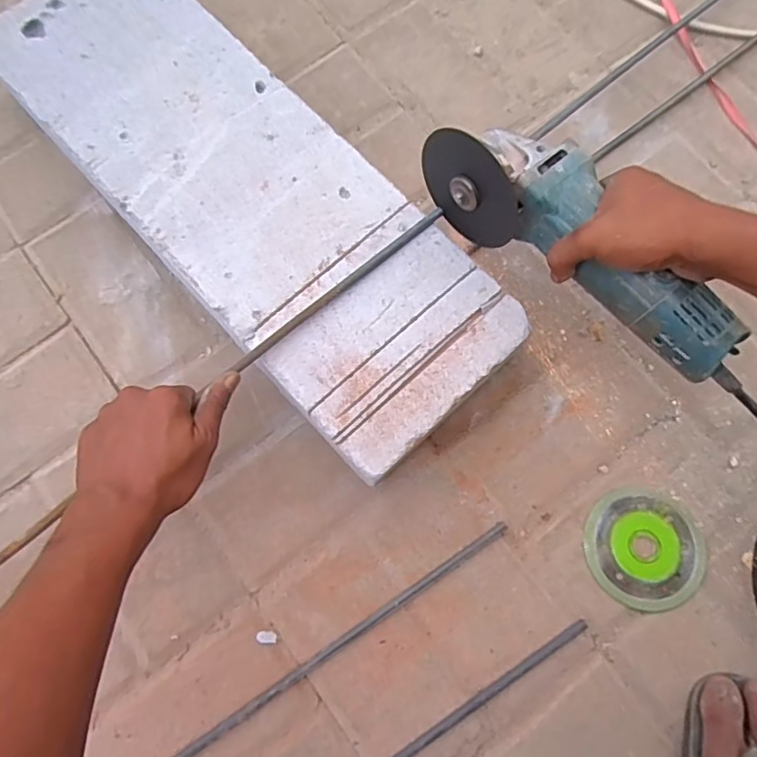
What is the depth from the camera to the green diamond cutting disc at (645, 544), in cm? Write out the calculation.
Edges: (583, 551), (706, 551)
Actual span across the view ≈ 10.7 cm
Apparent span = 706 − 583 = 123 px
Focal length ≈ 560 px
Distance = focal length × actual span ÷ apparent span = 560 × 10.7 ÷ 123 = 48.7 cm
